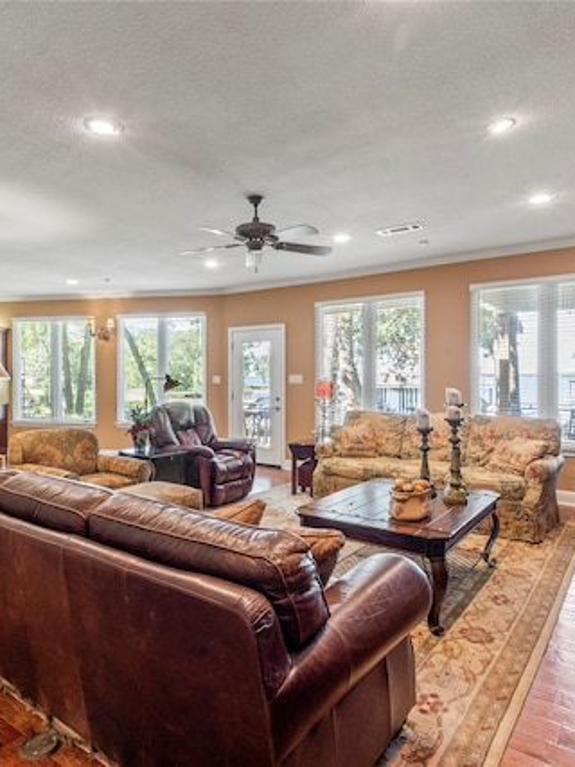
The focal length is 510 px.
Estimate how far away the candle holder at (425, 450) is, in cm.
345.5
